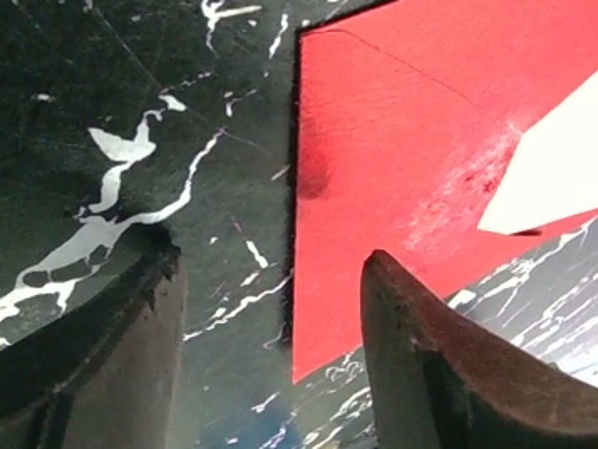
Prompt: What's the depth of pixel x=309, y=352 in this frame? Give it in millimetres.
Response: 240 millimetres

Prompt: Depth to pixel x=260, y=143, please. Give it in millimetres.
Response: 132 millimetres

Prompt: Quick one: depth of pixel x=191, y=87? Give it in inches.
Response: 4.3 inches

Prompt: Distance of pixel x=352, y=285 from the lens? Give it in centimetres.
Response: 20.6 centimetres

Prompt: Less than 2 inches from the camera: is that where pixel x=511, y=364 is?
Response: no

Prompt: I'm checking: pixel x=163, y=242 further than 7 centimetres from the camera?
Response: yes

